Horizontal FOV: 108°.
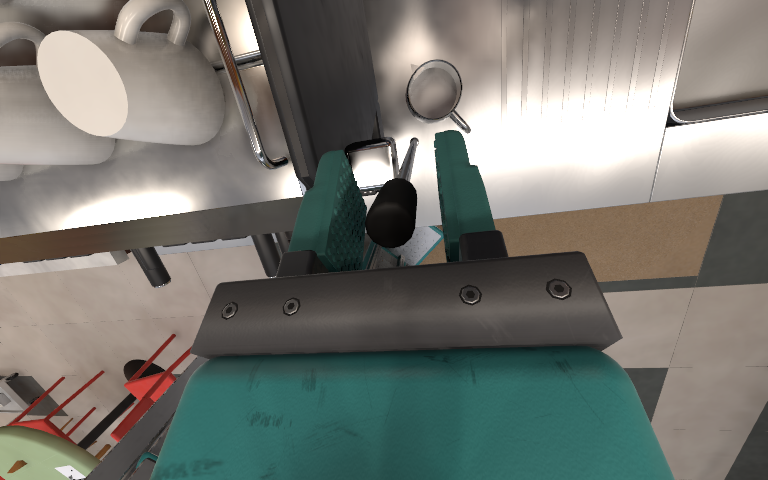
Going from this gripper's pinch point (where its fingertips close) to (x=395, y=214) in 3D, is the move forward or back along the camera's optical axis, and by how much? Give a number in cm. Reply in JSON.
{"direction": "back", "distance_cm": 3.2}

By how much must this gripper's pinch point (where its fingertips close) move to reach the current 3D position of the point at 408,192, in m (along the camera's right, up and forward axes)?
(0.004, -0.010, -0.015)

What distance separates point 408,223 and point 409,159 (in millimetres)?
124

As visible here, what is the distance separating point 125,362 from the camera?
2.437m

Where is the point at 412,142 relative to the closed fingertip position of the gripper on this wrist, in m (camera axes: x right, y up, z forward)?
(0.027, 0.081, 0.190)

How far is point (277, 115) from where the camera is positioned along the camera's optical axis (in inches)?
6.86

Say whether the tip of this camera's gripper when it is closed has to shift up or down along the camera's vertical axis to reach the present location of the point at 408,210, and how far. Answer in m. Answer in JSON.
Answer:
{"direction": "down", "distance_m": 0.019}

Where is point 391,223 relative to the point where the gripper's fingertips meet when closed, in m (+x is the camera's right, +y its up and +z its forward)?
(-0.003, -0.024, -0.030)

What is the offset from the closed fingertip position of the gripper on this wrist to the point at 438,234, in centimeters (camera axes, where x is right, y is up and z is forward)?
(26.9, -0.2, 128.7)

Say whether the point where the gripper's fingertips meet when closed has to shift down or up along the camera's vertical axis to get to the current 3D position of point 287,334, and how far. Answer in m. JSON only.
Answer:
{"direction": "down", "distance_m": 0.052}

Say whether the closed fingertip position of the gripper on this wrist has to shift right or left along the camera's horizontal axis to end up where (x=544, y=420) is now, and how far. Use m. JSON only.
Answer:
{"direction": "right", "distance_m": 0.021}

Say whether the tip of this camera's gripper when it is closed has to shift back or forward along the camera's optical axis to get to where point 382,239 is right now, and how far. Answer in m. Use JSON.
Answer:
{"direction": "back", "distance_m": 0.027}

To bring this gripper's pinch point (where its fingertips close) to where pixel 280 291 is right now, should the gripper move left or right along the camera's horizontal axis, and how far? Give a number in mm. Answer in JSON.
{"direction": "left", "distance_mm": 33}

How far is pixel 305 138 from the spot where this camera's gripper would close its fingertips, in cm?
7.0

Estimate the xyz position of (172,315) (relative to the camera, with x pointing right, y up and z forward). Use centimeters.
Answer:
(-159.5, -56.9, 211.7)

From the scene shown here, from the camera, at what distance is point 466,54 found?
16.74 inches

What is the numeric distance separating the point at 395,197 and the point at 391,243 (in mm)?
17

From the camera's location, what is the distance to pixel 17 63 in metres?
0.182

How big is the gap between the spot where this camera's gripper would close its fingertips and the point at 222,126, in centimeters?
13.0
